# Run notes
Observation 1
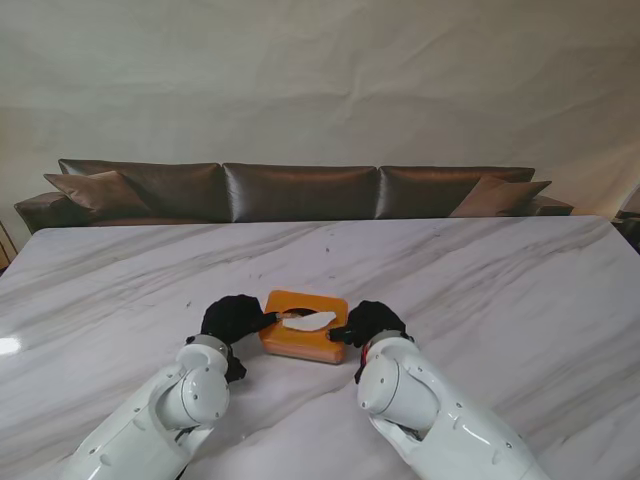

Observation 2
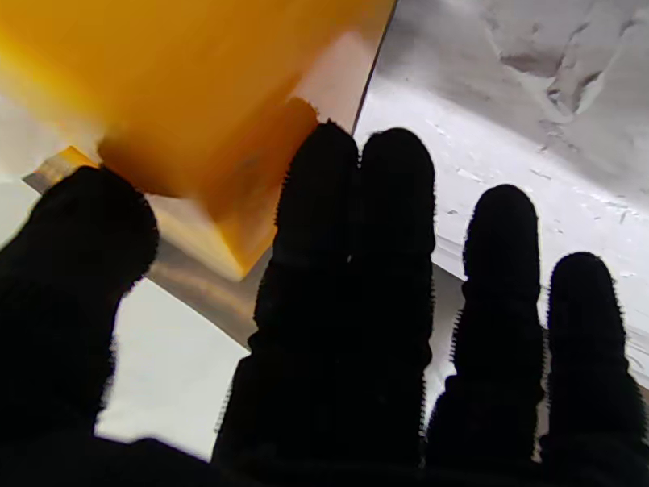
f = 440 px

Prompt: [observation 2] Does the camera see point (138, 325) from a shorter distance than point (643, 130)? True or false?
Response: false

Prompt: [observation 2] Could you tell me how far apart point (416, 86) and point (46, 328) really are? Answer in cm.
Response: 14.2

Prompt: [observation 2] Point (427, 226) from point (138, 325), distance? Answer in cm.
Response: 47.4

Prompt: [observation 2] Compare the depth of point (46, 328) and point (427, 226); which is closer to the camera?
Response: point (46, 328)

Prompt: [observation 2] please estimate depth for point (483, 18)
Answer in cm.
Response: 11.3

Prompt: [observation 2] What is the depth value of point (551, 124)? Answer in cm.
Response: 13.4

